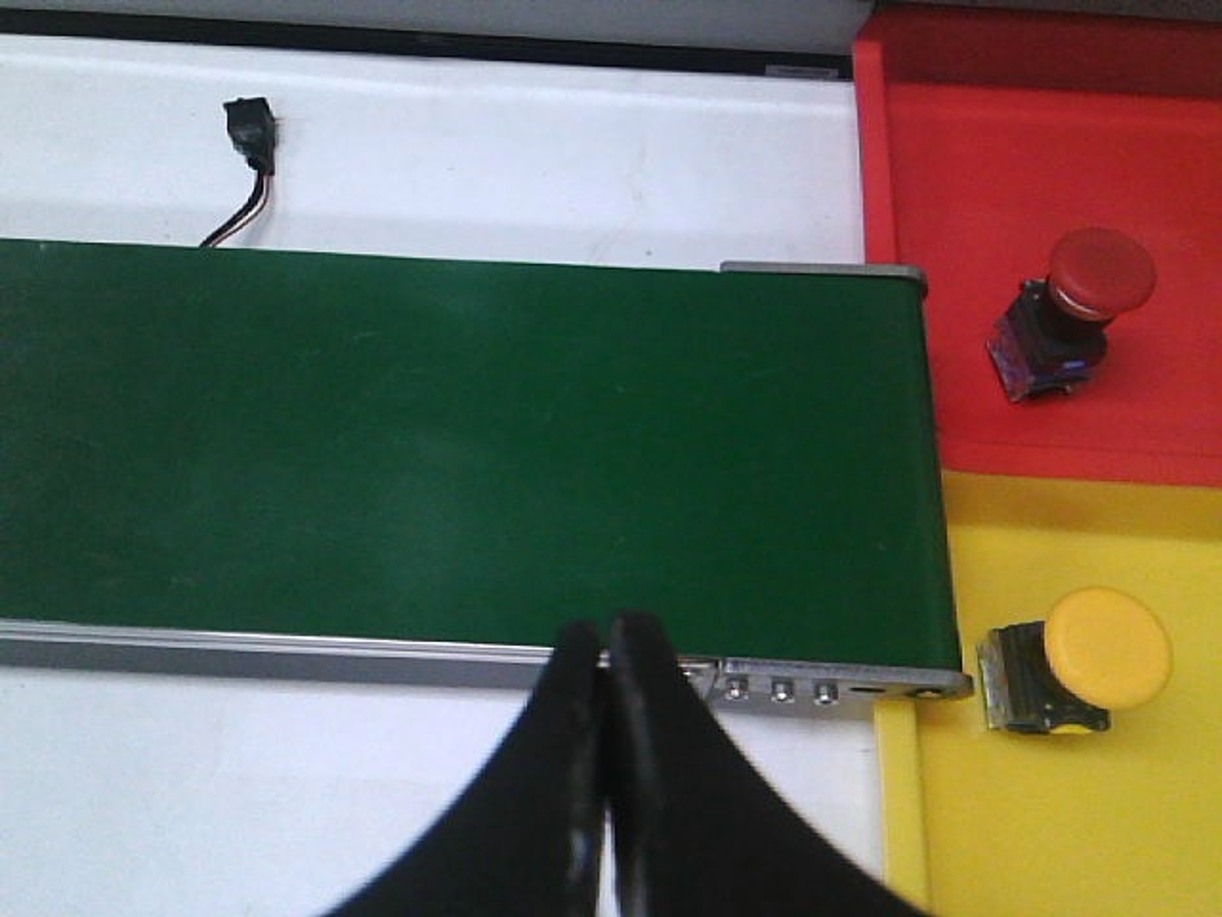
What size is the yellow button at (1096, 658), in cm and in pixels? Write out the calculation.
Real span ≈ 3.7 cm
Edge pixels: (1067, 688), (1147, 608)
Apparent span = √((1147 - 1067)² + (688 - 608)²) = 113 px
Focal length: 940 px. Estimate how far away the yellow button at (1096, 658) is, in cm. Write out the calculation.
Distance from the camera = focal length · real span / apparent span = 940 · 3.7 / 113 = 30.8 cm
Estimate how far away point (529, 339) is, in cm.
34.7
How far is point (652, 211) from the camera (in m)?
0.462
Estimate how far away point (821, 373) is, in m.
0.342
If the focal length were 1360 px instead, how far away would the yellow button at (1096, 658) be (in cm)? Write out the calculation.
Distance from the camera = focal length · real span / apparent span = 1360 · 3.7 / 113 = 44.5 cm
